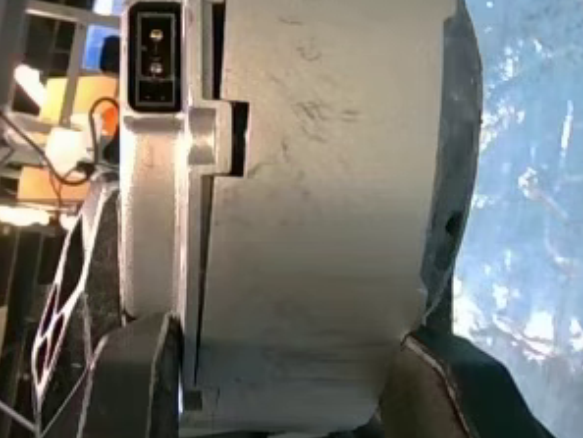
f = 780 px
Q1. The point at <330, 22> — depth? Roughly is fine. Reply in plain English.
A1. From where the picture was taken, the point at <330, 22> is about 9 cm away.

Q2. What's the camera depth reading for the point at <322, 169>? Roughly is fine. Reply in plain English.
A2. From where the picture was taken, the point at <322, 169> is about 8 cm away.

Q3. What depth does the camera see the point at <146, 75> at? Roughly is fine. Reply in plain English.
A3. The estimated depth of the point at <146, 75> from the camera is 9 cm.

Q4. From where the camera stands, is the point at <275, 85> or the point at <501, 57> closer? Reply in plain English.
A4. Looking at the point at <275, 85> and the point at <501, 57>, the camera sits closer to the point at <275, 85>.

Q5. What's the 3D distance the point at <265, 348> to the point at <275, 85>? Roughly is fine. Reply in plain English.
A5. The segment joining the point at <265, 348> and the point at <275, 85> has a length of 3 cm.

Q6. What's the range from the camera to the point at <423, 279>? Roughly is fine. Reply in plain English.
A6. The camera's distance to the point at <423, 279> comes out to 9 cm.

